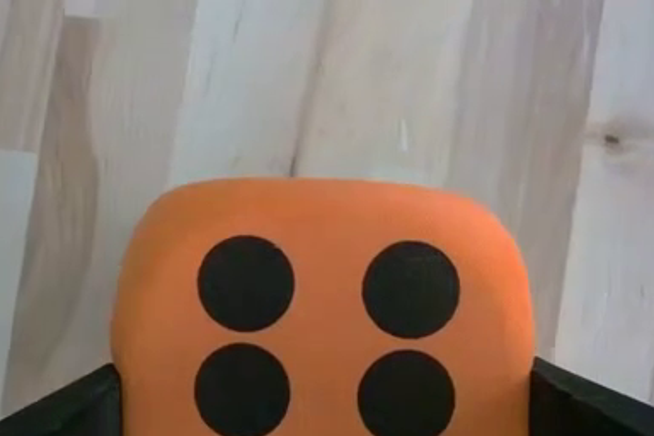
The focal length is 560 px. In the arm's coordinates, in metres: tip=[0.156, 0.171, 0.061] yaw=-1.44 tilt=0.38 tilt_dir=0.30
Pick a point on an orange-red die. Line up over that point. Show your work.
Orange-red die: at (324, 402)
Going straight down, the gripper lands at: (333, 390)
Error right in the image ≈ -0.001 m
Error up in the image ≈ -0.001 m
Image right, in the arm's axes = (cos(yaw), sin(yaw)) = (cos(-1.44), sin(-1.44)) = (0.130, -0.991)
Image up, in the arm's axes = (-sin(yaw), cos(yaw)) = (0.991, 0.130)
Move = error right · image right + error up · image up = -0.001 · (0.130, -0.991) + (-0.001) · (0.991, 0.130) = (-0.001, 0.001) m
New position = tip + move = (0.156, 0.171) + (-0.001, 0.001) = (0.155, 0.172) m
Length of the move = √((-0.001)² + 0.001²) = 0.001 m
Lined up already (within 0.02 m)? 0.001 < 0.02, so yes
